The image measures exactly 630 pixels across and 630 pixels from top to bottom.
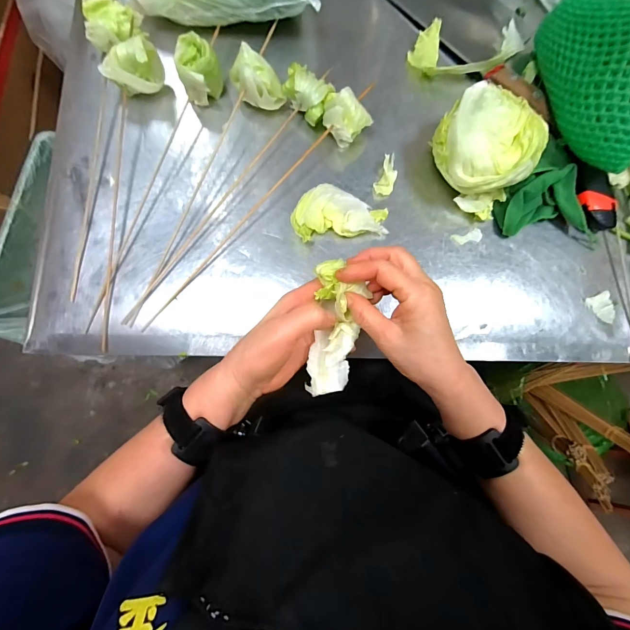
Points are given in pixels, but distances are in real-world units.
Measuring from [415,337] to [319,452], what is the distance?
0.368ft

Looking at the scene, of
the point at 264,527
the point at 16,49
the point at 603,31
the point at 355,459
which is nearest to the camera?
the point at 264,527

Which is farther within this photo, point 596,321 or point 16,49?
point 16,49

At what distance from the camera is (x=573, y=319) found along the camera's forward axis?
0.396 meters

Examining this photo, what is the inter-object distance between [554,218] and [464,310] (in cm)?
16.8

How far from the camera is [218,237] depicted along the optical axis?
39.7 centimetres

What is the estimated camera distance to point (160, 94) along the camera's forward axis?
420 millimetres

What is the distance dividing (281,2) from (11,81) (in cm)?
70.5

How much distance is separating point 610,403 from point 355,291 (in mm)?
869

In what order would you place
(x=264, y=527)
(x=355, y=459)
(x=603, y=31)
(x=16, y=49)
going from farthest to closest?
(x=16, y=49), (x=603, y=31), (x=355, y=459), (x=264, y=527)

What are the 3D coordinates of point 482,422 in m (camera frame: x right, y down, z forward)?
(0.130, 0.083, 0.262)

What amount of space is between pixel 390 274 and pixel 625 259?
362 mm

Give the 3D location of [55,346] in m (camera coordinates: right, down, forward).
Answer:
(-0.293, 0.035, 0.385)

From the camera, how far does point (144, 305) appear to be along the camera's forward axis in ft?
1.268

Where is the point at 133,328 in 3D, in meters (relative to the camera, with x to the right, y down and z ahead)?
(-0.205, 0.014, 0.385)

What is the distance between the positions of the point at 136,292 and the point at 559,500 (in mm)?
450

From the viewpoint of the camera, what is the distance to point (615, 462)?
1022 mm

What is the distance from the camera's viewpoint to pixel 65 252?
39.1 cm

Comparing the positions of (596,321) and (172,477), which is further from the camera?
(596,321)

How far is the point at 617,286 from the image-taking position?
40.7 centimetres

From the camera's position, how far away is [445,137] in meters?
0.360

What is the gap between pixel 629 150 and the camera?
333mm

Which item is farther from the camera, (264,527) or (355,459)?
(355,459)
